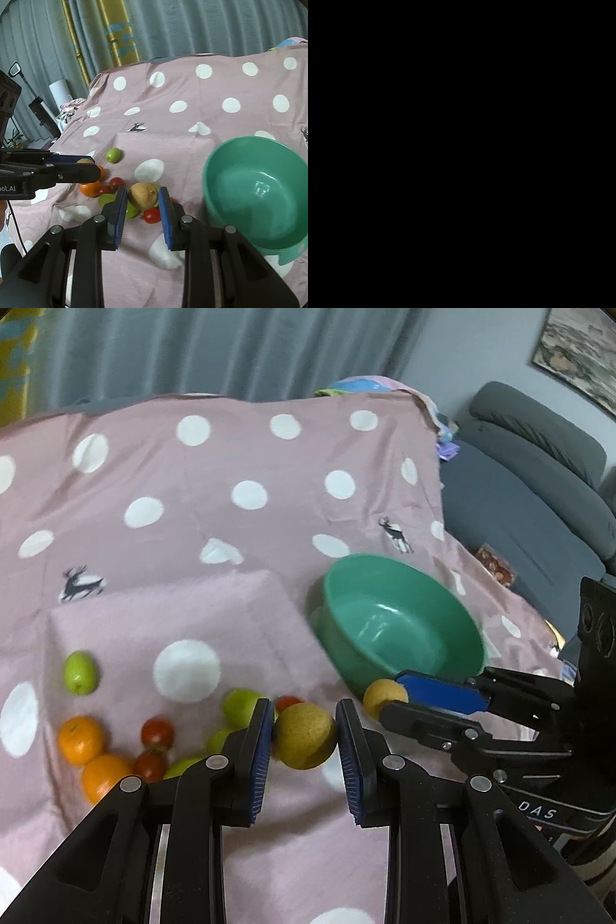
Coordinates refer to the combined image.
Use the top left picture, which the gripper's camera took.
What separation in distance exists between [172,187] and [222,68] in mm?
512

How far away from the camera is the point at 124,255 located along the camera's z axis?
0.522 ft

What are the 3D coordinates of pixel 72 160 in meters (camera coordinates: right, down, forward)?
(-0.088, 0.008, 0.141)

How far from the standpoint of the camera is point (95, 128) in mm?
543

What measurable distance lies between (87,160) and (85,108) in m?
0.624

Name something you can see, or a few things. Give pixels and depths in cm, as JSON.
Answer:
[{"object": "bowl", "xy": [261, 196], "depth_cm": 20.6}]

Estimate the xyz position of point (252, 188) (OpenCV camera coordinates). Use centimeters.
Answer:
(18.7, 6.5, 22.4)

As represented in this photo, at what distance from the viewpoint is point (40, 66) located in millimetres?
963

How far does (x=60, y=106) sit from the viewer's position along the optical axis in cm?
70.6

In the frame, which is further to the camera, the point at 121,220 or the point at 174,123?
the point at 174,123

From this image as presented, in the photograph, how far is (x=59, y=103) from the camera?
102.7 centimetres

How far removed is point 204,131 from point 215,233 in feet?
1.114

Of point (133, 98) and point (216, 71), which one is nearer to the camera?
point (216, 71)

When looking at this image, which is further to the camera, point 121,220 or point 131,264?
point 131,264

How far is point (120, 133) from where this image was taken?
41.8cm

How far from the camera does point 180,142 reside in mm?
341

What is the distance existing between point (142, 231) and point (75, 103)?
81.6 centimetres

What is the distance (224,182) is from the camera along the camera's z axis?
242 mm
